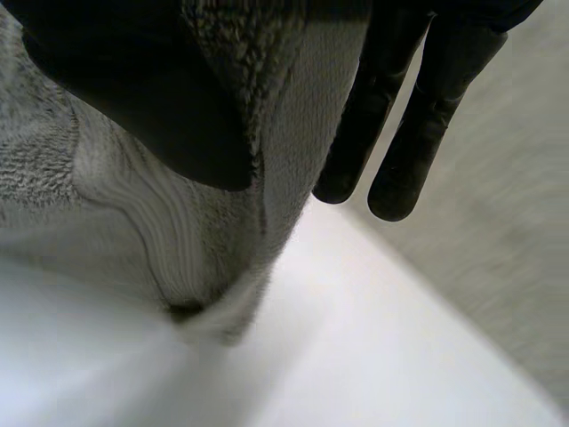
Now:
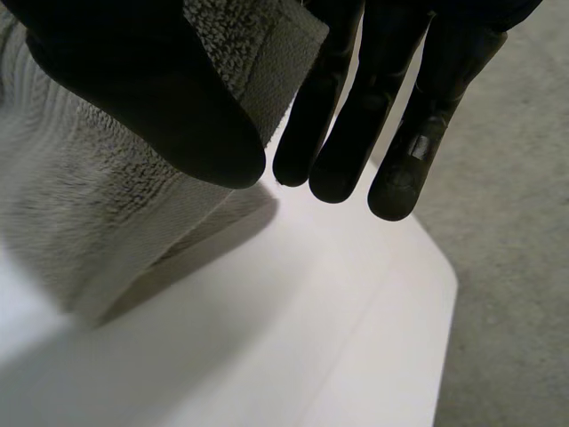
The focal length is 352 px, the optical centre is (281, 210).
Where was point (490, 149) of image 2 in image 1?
out of view
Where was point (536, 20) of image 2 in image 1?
out of view
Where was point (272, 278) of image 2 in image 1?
out of view
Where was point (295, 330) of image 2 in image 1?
out of view
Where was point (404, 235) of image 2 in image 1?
[513, 379]
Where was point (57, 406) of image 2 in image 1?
out of view
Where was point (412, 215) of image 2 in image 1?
[507, 342]
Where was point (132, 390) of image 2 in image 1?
out of view
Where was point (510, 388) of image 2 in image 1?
out of view
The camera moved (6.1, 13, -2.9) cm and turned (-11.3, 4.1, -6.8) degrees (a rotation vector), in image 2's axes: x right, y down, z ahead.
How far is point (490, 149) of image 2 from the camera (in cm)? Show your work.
Match in image 1: out of view, so can't triangulate
Depth by eye ≈ 57.5 cm
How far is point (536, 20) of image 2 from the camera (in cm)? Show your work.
Match in image 1: out of view, so can't triangulate
Depth by eye ≈ 50.1 cm
